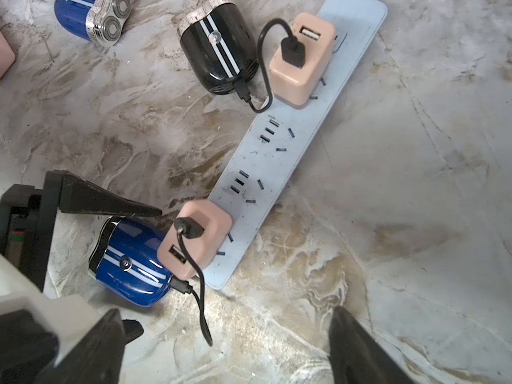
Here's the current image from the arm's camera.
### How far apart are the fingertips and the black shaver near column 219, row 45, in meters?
Roughly 0.185 m

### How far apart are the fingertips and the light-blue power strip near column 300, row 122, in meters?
Roughly 0.142 m

